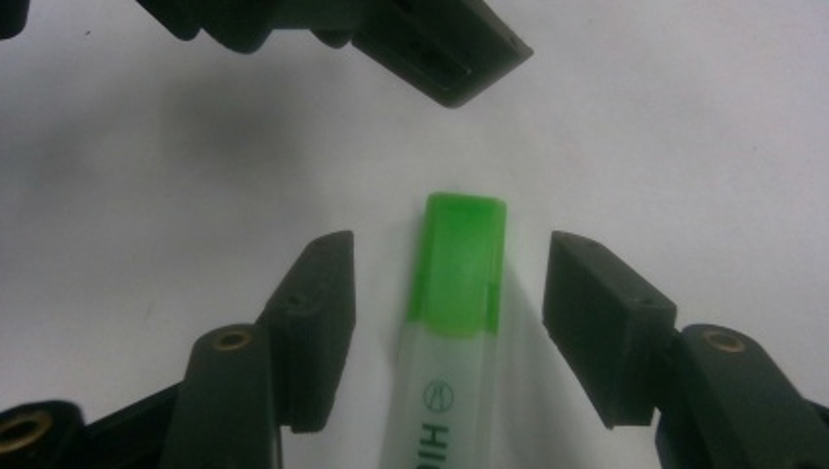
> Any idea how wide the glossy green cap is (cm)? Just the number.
2.4
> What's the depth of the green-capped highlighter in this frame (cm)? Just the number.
11.9
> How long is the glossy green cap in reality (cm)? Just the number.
4.3
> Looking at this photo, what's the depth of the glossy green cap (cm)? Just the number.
12.1
